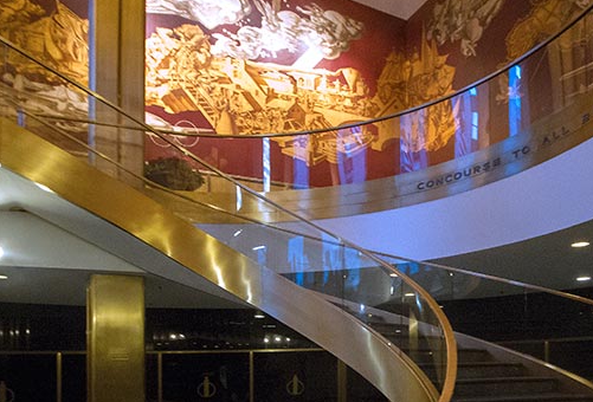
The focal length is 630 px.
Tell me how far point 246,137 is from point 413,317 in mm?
5044

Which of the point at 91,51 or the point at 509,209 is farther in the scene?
the point at 91,51

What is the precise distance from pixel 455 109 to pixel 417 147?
0.87 metres

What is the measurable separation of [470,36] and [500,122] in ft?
19.0

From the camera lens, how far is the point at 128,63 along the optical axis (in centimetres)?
914

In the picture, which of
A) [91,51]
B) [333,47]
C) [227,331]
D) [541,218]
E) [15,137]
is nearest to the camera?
[15,137]

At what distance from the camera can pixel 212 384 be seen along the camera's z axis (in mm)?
11095

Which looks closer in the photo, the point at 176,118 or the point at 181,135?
the point at 181,135

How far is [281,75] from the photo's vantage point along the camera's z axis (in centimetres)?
1348

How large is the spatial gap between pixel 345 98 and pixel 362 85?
0.58 metres

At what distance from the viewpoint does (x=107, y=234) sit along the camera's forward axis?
6682 mm

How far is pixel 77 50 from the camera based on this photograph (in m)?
11.5

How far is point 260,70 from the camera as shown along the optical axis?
13228 mm

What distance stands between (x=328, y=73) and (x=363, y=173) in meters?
4.51

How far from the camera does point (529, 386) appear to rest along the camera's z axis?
5.81 meters

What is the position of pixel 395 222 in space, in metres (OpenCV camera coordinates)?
(1.41, 0.31, 8.85)

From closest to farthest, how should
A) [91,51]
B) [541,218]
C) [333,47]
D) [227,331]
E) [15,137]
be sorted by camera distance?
[15,137] → [541,218] → [91,51] → [227,331] → [333,47]

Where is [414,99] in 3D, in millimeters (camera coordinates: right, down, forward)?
(2728, -2315, 14501)

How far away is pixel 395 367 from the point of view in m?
5.98

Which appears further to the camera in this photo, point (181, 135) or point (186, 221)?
point (181, 135)

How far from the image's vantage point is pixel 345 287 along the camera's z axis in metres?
6.77

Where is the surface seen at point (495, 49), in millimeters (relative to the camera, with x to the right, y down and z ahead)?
(3998, -3045, 12645)

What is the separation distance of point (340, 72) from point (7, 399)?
29.8 feet
